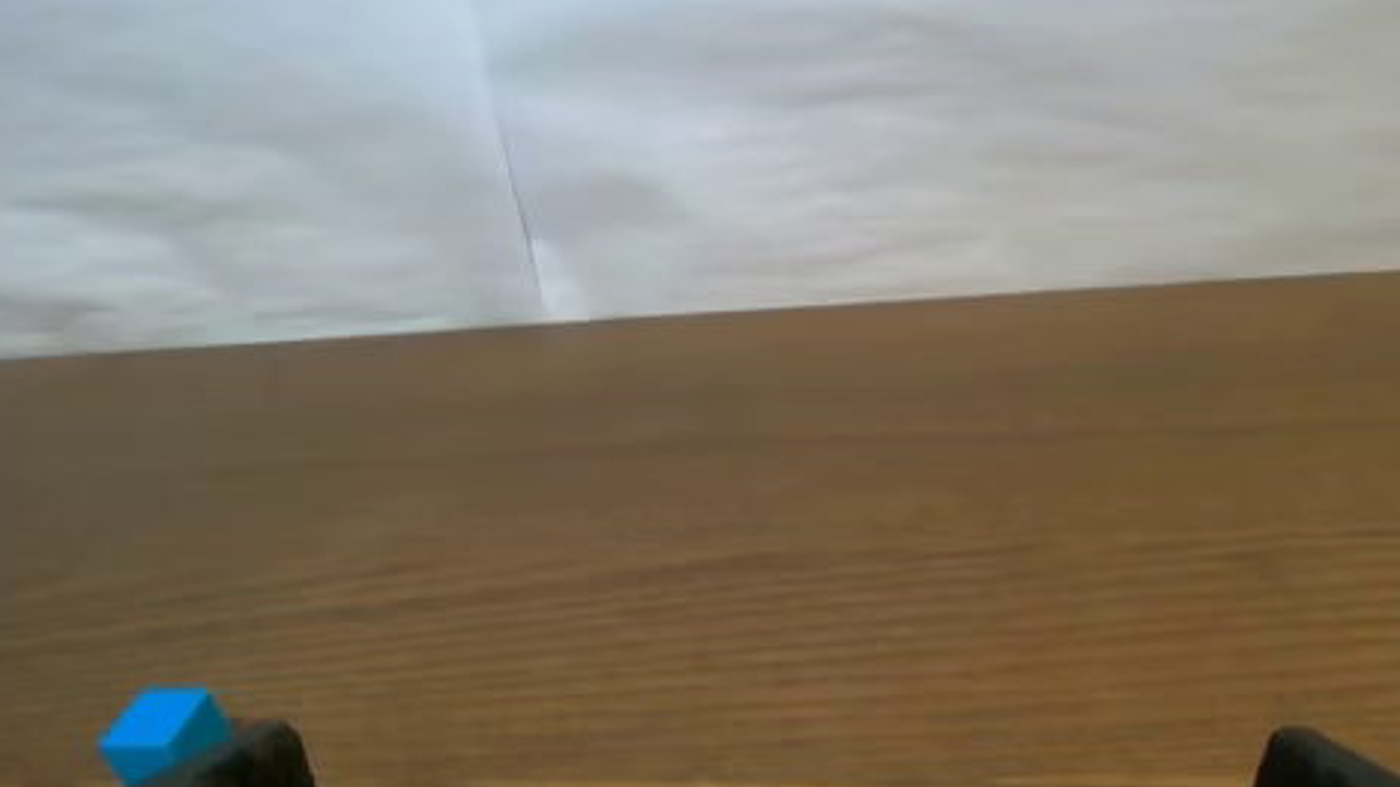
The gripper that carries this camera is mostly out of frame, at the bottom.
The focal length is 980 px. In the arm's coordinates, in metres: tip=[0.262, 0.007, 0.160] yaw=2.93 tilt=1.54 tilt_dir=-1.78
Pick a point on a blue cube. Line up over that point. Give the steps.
Blue cube: pixel (163, 734)
Where the gripper would land: below the image
Error right in the image ≈ -0.229 m
Error up in the image ≈ 0.167 m
Image right, in the arm's axes = (cos(yaw), sin(yaw)) = (cos(2.93), sin(2.93)) = (-0.978, 0.210)
Image up, in the arm's axes = (-sin(yaw), cos(yaw)) = (-0.210, -0.978)
Move = error right · image right + error up · image up = -0.229 · (-0.978, 0.210) + 0.167 · (-0.210, -0.978) = (0.189, -0.211) m
New position = tip + move = (0.262, 0.007) + (0.189, -0.211) = (0.451, -0.204) m
Length of the move = √(0.189² + (-0.211)²) = 0.283 m
Already lined up (within 0.02 m)? 0.283 ≥ 0.02, so no
